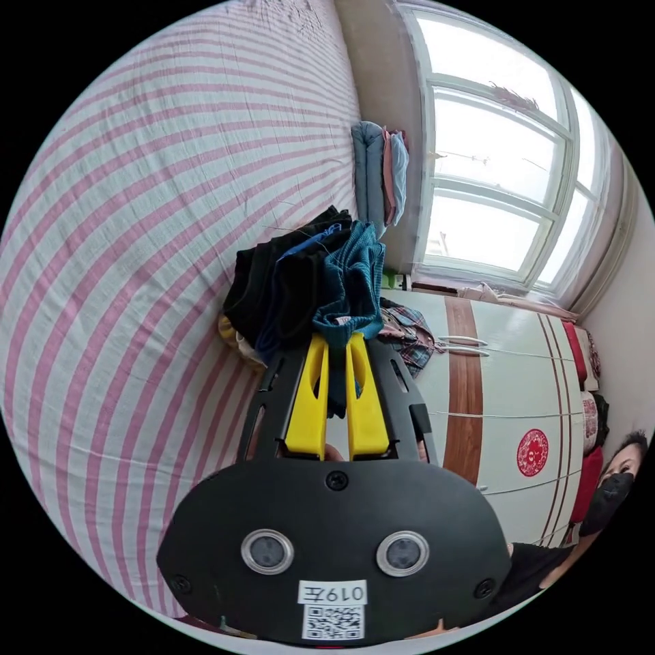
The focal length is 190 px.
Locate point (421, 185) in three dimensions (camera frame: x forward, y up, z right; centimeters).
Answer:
(106.6, 108.4, 66.4)

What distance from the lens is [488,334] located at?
1.267 meters

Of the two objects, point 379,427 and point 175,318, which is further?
point 175,318

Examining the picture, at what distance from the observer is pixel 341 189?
1.837 feet

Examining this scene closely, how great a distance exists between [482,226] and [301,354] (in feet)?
7.568

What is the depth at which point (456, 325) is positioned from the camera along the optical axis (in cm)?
135.2

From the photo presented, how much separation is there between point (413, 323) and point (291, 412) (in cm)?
127.8

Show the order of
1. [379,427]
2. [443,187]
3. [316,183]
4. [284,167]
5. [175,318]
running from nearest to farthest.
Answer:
[379,427] → [175,318] → [284,167] → [316,183] → [443,187]

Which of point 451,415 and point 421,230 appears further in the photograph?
point 421,230

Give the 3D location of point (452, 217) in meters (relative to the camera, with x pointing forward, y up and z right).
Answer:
(1.452, 1.129, 1.178)

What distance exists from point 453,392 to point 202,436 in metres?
1.325

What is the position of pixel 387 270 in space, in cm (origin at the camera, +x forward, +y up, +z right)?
(177.0, 61.0, 54.9)

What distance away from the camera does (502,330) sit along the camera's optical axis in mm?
1262

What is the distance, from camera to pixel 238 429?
9.94 inches

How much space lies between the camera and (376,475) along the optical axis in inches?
1.83

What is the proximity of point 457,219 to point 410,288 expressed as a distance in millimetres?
886

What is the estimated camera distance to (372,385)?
0.084 metres

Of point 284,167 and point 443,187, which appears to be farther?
point 443,187

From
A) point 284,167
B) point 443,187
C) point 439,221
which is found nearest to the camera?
point 284,167

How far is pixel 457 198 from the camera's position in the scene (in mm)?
1277

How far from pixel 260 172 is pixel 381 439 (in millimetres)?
358

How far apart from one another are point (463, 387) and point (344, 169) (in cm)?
137.9

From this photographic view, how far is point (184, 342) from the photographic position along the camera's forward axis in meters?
0.169
